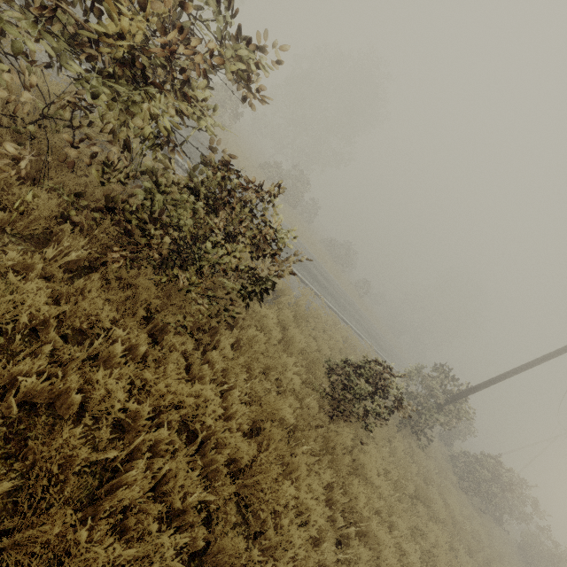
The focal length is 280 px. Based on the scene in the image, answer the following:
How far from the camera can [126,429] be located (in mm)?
3012

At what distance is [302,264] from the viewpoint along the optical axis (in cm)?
1538

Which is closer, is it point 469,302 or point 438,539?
point 438,539

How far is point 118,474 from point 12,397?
1.15 m

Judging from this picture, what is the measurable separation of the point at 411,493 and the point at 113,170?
1061cm

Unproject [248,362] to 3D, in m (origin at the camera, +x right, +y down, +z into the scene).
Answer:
(-0.67, 1.51, 5.39)

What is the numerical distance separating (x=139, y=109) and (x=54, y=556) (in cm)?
407

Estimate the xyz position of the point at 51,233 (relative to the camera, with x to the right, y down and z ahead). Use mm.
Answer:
(-2940, -635, 3598)

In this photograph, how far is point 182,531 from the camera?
9.41 feet

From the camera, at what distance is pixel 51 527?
1.83 meters

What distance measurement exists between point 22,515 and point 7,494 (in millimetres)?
245

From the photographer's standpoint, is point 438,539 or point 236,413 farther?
point 438,539

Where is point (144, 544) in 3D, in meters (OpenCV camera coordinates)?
(-1.16, 2.19, 2.38)

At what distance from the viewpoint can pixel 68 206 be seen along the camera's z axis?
380cm

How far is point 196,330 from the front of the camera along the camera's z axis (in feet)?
16.4

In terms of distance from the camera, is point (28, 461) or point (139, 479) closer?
point (28, 461)

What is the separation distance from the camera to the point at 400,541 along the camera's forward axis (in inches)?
235

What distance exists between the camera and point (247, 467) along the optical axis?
4.14 m

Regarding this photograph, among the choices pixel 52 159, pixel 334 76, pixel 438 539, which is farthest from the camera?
pixel 334 76

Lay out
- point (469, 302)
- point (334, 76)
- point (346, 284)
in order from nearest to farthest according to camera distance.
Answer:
point (346, 284)
point (334, 76)
point (469, 302)

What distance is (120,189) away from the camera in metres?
3.79
